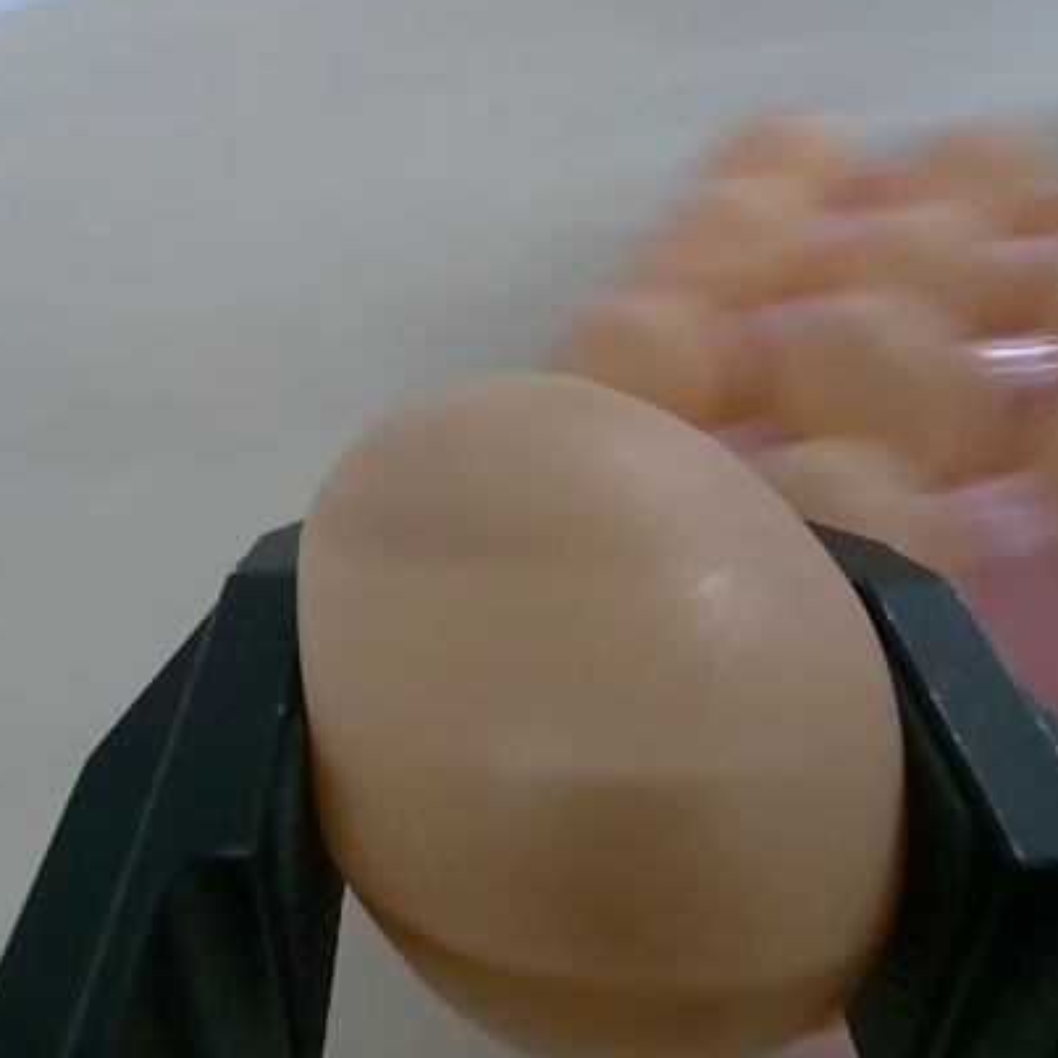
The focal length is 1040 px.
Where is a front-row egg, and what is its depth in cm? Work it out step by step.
Position in the image: (602, 710)
Edge pixels: (315, 760), (892, 696)
Apparent span = √((892 − 315)² + (760 − 696)²) = 581 px
True span ≈ 3.7 cm
Distance from the camera = focal length × true span / apparent span = 1040 × 3.7 / 581 = 6.6 cm
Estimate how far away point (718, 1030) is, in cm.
6.1
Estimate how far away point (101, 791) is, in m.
0.061
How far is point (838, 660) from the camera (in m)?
0.065
